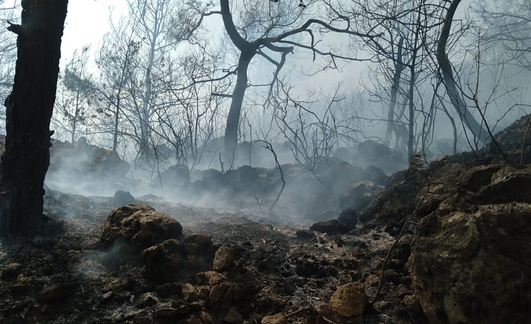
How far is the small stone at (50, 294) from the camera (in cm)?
222.5
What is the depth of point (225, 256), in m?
2.611
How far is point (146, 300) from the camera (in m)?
2.229
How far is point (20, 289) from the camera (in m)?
2.291
